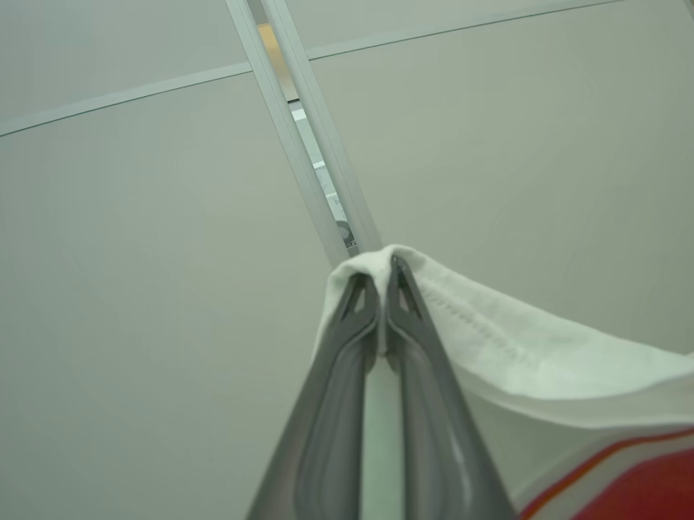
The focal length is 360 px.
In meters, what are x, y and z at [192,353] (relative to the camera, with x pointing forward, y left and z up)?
(0.486, 0.206, -0.126)

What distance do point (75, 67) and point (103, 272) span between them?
0.292 meters

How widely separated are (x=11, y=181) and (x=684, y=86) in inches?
44.09

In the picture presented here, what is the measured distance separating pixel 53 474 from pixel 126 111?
0.483 metres

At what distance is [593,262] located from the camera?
0.602 m

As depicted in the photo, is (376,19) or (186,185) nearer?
(186,185)

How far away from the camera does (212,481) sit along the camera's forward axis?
474 mm

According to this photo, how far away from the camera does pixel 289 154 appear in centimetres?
52.6

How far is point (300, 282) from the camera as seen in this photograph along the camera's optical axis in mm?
517

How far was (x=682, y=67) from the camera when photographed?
0.595m

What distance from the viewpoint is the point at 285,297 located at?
20.14 inches

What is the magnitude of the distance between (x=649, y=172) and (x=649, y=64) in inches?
8.14

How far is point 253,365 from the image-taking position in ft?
1.628

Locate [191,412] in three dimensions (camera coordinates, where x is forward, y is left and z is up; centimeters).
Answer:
(47.8, 20.5, -20.1)

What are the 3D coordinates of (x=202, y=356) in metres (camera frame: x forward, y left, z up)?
(0.487, 0.193, -0.130)

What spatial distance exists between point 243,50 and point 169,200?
0.249 m

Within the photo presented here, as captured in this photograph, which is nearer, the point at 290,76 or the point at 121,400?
the point at 121,400

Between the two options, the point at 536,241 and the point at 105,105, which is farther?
the point at 536,241

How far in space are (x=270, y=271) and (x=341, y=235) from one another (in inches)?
4.52

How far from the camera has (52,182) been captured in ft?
1.568

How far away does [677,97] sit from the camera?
59.6cm
